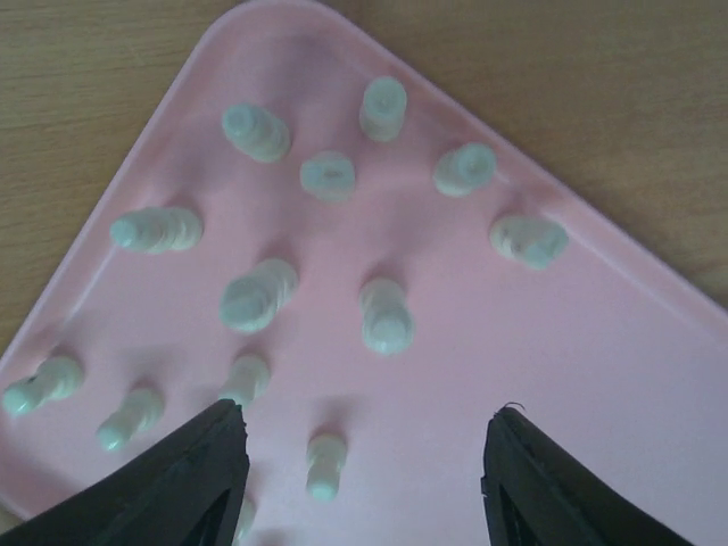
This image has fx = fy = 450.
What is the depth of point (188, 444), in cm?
7.1
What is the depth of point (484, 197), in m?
0.167
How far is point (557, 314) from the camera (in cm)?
17.4
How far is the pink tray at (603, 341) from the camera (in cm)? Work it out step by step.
Actual size ≈ 22.3 cm
Opposite edges: (56, 273), (673, 273)
Size in pixels = 673 − 56 = 617 px
Distance from the camera = focal length × actual size / size in pixels = 450 × 22.3 / 617 = 16.3 cm
